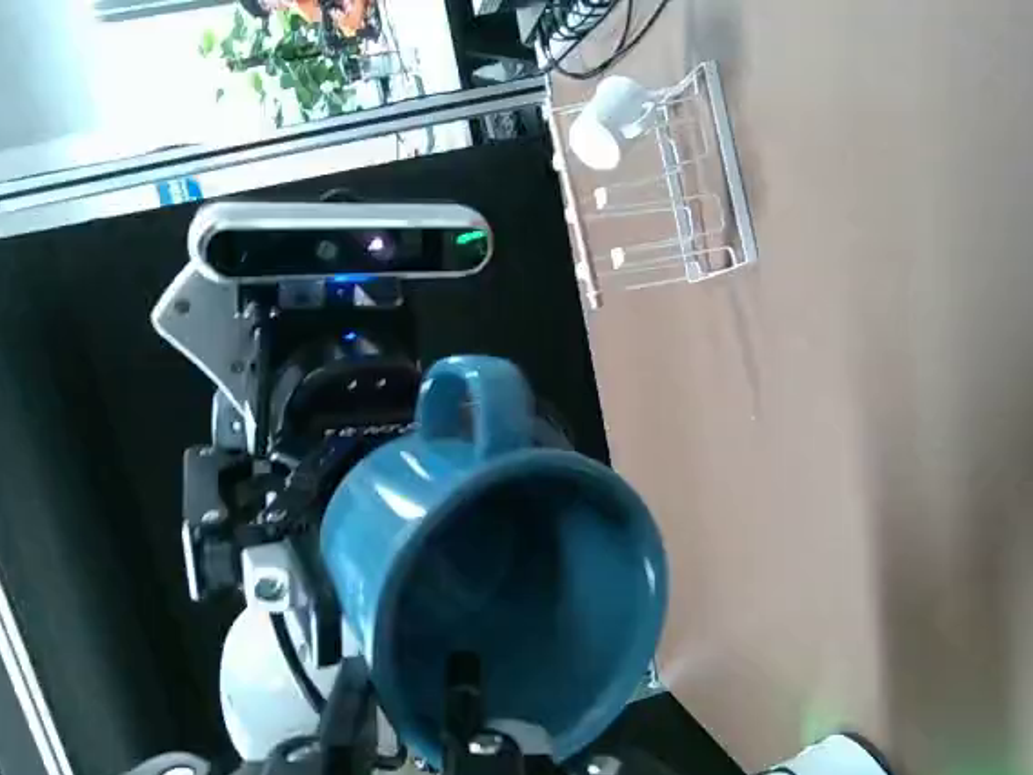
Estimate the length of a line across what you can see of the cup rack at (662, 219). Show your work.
Actual size ≈ 21.0 cm
Edge pixels: (566, 203), (739, 165)
Apparent size = √((739 − 566)² + (203 − 165)²) = 177 px
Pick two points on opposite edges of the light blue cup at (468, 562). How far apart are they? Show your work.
Actual size ≈ 8.5 cm
Edge pixels: (367, 457), (614, 716)
Apparent size = √((614 − 367)² + (716 − 457)²) = 358 px
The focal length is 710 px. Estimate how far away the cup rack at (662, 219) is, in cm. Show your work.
Distance from the camera = focal length × actual size / apparent size = 710 × 21.0 / 177 = 84.2 cm
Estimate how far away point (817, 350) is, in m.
0.72
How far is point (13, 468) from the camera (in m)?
1.22
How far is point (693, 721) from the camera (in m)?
1.28
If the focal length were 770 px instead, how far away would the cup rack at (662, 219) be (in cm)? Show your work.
Distance from the camera = focal length × actual size / apparent size = 770 × 21.0 / 177 = 91.4 cm
